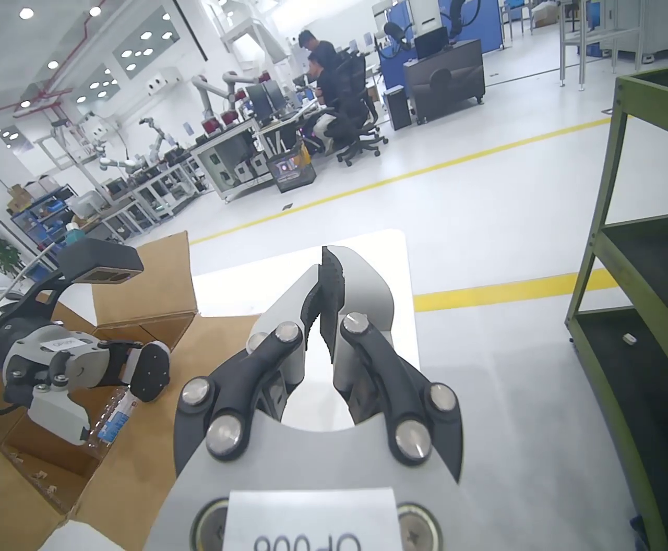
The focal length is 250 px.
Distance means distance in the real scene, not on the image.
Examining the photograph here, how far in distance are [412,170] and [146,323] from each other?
2.35 metres

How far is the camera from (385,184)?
2.23 meters

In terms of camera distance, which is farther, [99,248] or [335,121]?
[335,121]

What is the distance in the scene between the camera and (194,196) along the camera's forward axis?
4.93 metres

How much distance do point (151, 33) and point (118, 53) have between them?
2.849ft

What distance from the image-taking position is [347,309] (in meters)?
0.10

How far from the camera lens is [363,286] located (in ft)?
0.33

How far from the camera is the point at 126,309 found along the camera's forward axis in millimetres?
409

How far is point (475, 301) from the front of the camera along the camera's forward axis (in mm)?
1073

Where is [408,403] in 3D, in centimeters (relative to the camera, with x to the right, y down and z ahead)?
(2.2, 3.5, 6.3)

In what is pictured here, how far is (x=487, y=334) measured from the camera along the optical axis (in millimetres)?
945

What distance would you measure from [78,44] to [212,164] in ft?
14.62

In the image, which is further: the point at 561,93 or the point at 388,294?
the point at 561,93

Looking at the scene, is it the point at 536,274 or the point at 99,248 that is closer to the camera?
the point at 99,248

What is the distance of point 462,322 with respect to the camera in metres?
1.02

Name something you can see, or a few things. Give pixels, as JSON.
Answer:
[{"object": "bottle", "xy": [115, 418]}, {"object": "green metal rack", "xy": [616, 313]}]

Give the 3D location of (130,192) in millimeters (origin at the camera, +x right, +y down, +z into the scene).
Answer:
(-3468, -1331, 4386)

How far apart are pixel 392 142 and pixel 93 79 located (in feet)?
21.25
